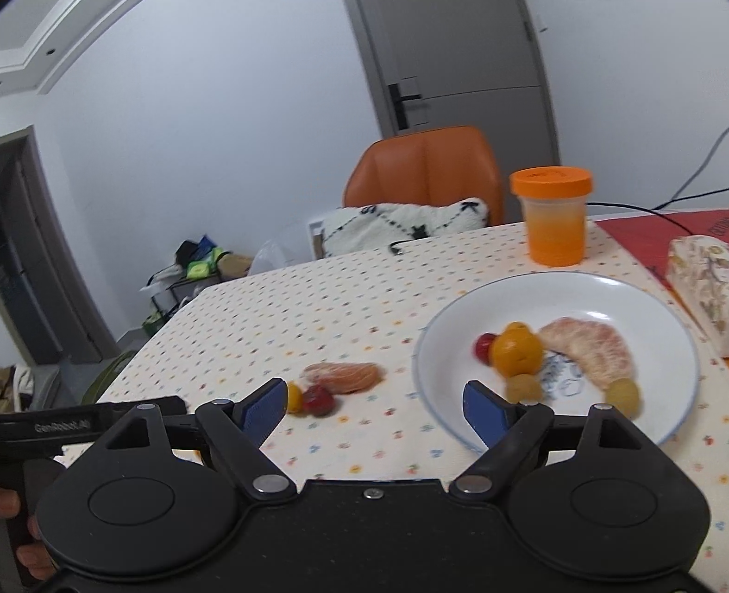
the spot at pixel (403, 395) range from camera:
10 in
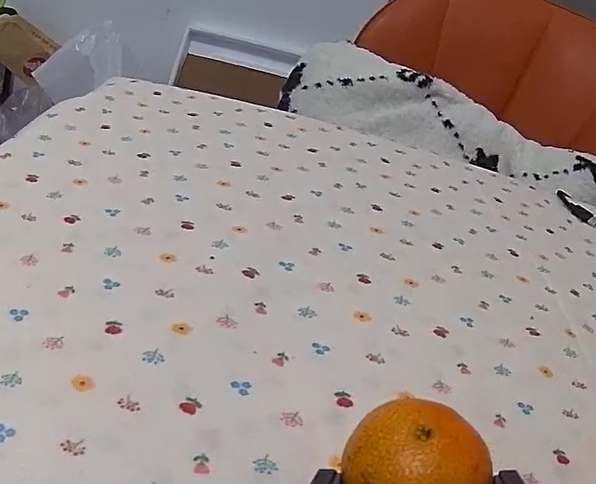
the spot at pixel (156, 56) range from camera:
66 in
